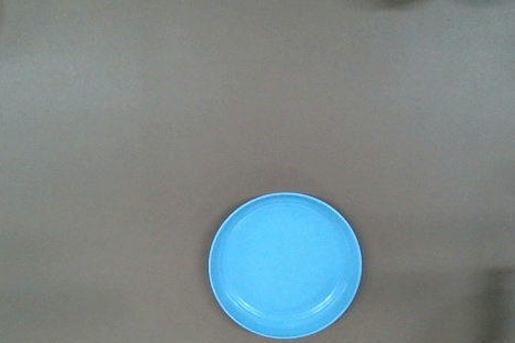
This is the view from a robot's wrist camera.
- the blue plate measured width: 20 cm
